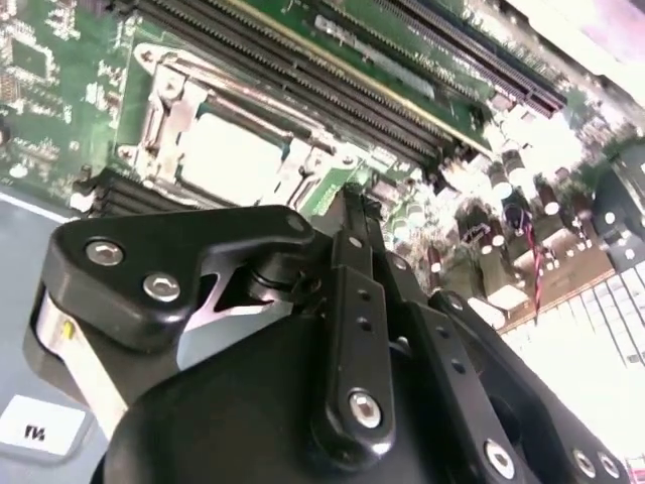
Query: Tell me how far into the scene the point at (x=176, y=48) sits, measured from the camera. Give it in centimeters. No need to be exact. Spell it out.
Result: Sixteen centimetres
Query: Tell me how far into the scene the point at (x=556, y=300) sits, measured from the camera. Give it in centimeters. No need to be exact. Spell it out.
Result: Nineteen centimetres
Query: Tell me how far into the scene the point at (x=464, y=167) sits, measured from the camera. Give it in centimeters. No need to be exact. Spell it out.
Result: Sixteen centimetres
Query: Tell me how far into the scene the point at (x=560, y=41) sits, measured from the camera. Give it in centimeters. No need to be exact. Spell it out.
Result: Eight centimetres
